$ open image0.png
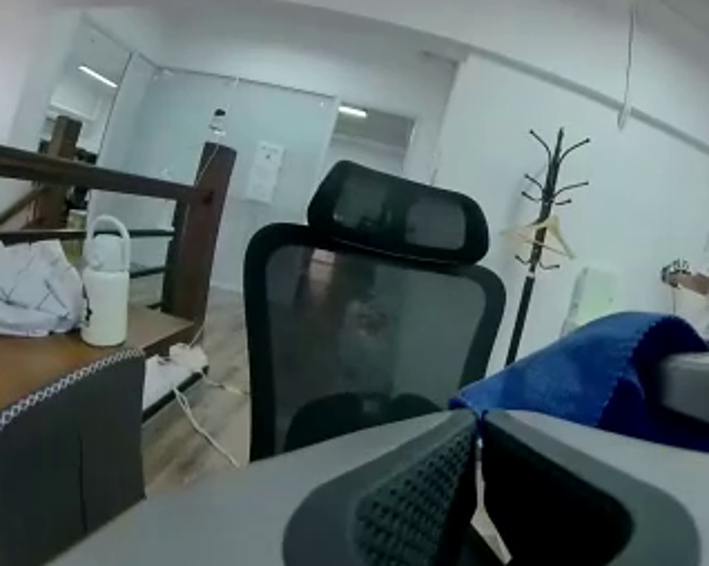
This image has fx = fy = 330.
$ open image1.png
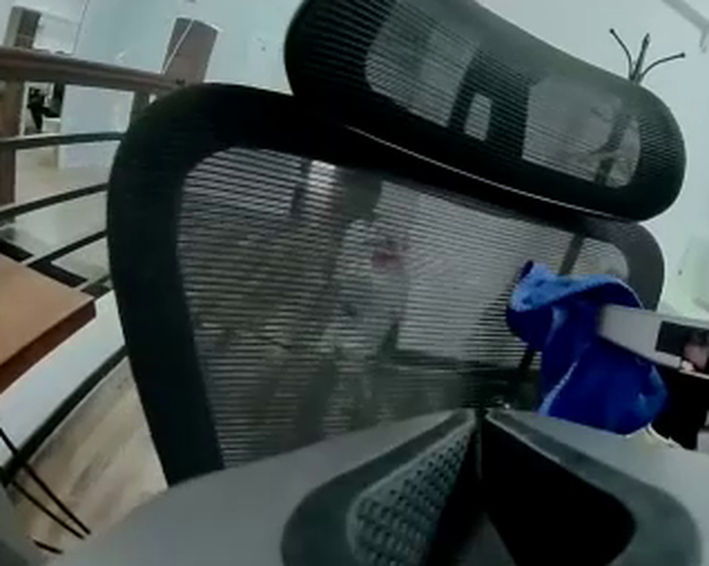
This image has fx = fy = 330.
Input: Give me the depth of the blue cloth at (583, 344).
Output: 0.20 meters
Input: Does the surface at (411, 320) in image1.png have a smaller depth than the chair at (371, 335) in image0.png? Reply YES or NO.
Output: YES
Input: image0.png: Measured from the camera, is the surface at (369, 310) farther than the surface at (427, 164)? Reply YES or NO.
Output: NO
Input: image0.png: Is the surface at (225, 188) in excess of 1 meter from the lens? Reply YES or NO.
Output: YES
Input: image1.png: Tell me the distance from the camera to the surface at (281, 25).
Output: 2.78 meters
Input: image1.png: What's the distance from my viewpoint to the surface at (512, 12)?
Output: 1.00 meters
